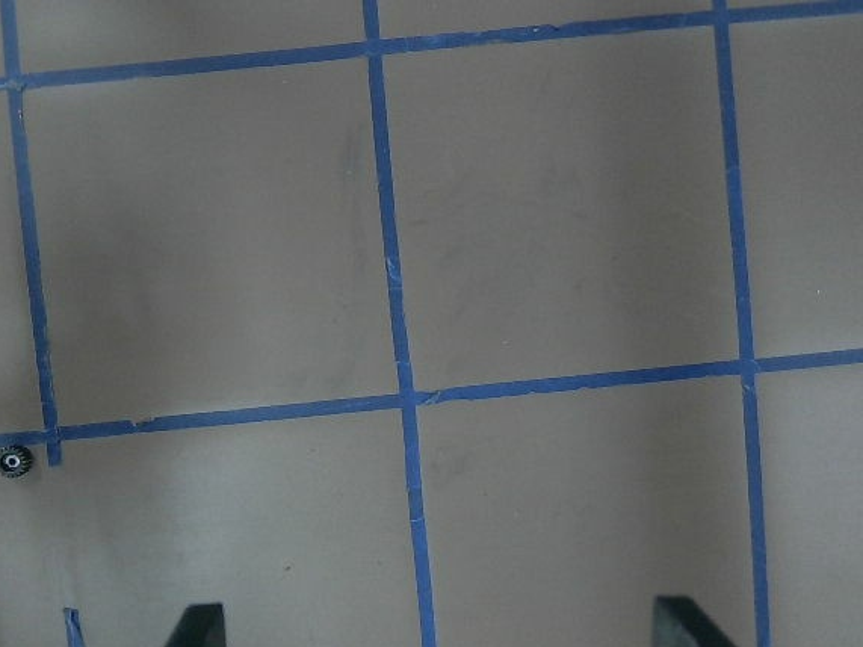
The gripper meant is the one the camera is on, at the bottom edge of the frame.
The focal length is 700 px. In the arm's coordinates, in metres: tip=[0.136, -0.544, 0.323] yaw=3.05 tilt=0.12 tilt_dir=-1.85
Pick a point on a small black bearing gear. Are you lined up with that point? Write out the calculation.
Small black bearing gear: pixel (14, 460)
Spot straight below the gripper: (394, 455)
Error right in the image ~ -0.258 m
Error up in the image ~ 0.003 m
Image right, in the arm's axes = (cos(yaw), sin(yaw)) = (cos(3.05), sin(3.05)) = (-0.996, 0.091)
Image up, in the arm's axes = (-sin(yaw), cos(yaw)) = (-0.091, -0.996)
Move = error right * image right + error up * image up = -0.258 * (-0.996, 0.091) + 0.003 * (-0.091, -0.996) = (0.257, -0.026) m
Target = tip + move = (0.136, -0.544) + (0.257, -0.026) = (0.393, -0.570) m
Distance to move = sqrt(0.257**2 + (-0.026)**2) = 0.258 m
Lined up (within 0.02 m)? 0.258 >= 0.02, so no
